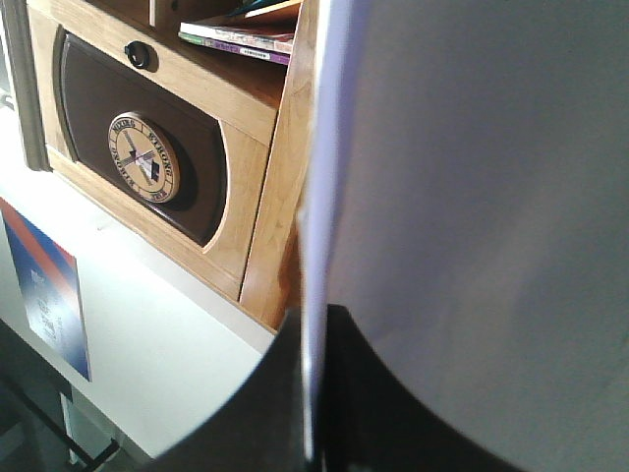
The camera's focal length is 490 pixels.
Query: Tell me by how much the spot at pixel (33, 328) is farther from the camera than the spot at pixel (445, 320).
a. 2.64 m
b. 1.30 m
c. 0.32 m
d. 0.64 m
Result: b.
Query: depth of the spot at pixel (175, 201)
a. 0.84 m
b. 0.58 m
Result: a.
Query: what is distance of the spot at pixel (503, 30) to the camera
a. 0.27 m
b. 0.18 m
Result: a.
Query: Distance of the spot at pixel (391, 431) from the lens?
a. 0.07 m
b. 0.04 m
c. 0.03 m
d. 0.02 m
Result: a.
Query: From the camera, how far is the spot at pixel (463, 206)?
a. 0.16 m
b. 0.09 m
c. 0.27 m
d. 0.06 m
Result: c.
